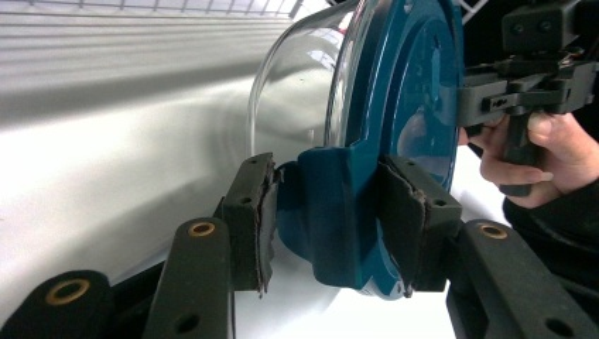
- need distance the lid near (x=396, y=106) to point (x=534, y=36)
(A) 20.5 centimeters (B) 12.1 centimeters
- (A) 20.5 centimeters
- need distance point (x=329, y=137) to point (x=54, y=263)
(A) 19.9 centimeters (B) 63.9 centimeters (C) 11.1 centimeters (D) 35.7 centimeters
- (C) 11.1 centimeters
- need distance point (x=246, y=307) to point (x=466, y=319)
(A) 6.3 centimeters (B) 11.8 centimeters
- (B) 11.8 centimeters
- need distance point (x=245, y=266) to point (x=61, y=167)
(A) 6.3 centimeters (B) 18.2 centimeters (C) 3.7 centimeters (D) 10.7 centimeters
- (D) 10.7 centimeters
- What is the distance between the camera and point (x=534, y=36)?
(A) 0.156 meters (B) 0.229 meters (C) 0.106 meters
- (B) 0.229 meters
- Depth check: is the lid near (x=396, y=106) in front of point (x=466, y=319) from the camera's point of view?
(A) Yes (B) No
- (B) No
